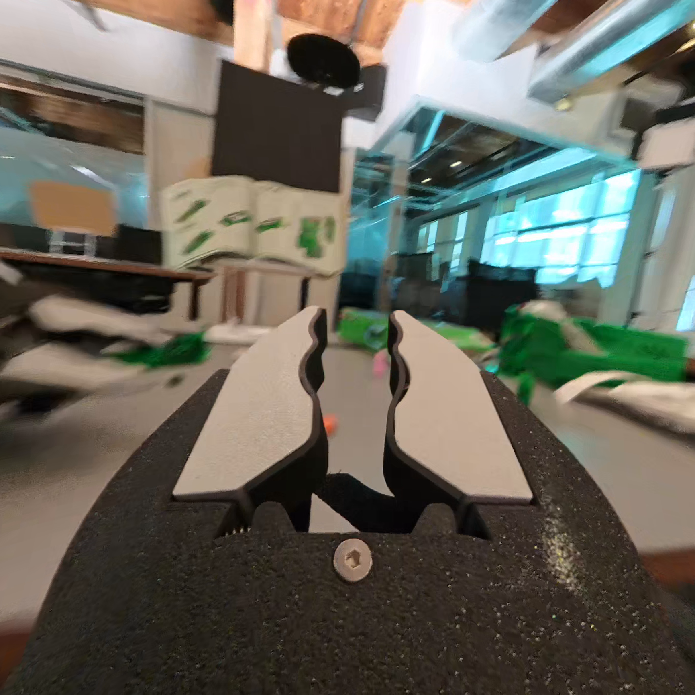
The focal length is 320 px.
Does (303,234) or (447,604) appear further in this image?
(303,234)

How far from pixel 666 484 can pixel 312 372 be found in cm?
39.3

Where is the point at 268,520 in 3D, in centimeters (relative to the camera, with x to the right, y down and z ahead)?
(-1.4, 3.1, 5.9)

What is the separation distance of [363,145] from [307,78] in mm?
2379

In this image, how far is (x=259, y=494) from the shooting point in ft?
0.212

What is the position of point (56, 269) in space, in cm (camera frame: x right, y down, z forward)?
(-152.6, -41.4, 173.6)

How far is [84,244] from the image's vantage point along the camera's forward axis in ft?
5.916

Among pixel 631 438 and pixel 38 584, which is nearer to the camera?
pixel 38 584

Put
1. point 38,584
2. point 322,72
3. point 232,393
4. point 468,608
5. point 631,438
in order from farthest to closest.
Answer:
point 322,72, point 631,438, point 38,584, point 232,393, point 468,608

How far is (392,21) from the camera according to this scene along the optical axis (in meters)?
3.168

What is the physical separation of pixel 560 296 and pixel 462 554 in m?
4.964

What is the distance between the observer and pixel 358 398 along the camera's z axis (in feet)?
1.410

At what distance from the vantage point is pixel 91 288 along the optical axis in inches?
68.23

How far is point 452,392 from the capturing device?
0.086 metres

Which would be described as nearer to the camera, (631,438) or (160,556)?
(160,556)

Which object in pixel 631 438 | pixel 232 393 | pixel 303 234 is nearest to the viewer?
pixel 232 393

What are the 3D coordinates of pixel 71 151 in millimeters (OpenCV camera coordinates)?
(-2860, -2037, 3378)

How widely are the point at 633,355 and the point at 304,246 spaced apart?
72.6 centimetres

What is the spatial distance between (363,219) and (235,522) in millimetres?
4486

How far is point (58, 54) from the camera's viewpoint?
3109 millimetres

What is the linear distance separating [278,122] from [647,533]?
0.882 metres

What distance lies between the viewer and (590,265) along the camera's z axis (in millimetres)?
4460

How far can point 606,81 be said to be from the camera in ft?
9.645
